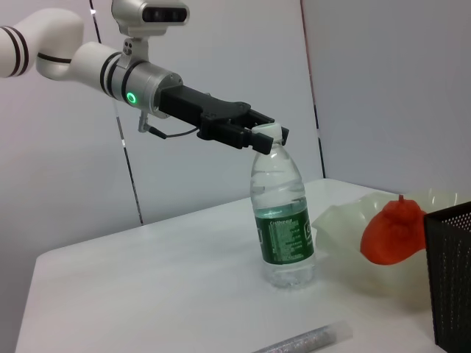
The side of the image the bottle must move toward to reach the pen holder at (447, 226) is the right.
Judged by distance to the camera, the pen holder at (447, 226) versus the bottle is closer.
